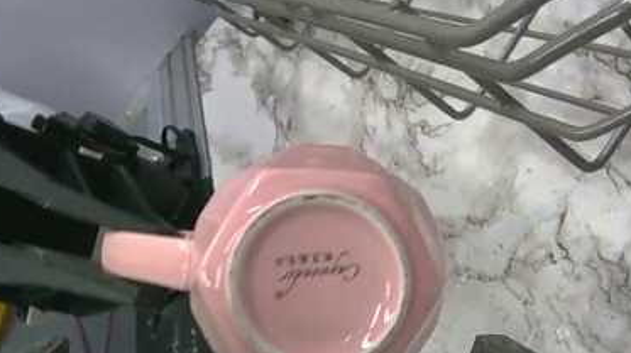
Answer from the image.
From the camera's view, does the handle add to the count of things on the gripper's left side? yes
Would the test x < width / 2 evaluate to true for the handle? yes
